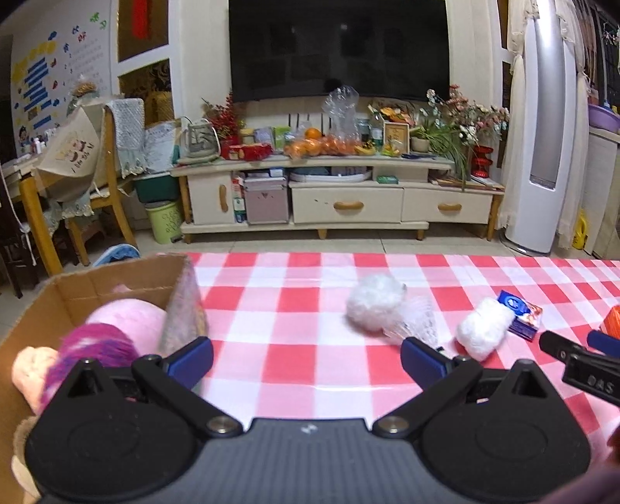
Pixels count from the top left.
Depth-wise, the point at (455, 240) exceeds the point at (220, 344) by 101 cm.
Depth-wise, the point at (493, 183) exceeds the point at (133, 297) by 92 cm.
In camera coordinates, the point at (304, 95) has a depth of 122 cm.
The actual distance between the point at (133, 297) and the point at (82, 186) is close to 127 cm.
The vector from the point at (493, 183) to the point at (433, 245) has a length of 48 cm.
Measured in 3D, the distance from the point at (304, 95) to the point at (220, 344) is 130 cm.
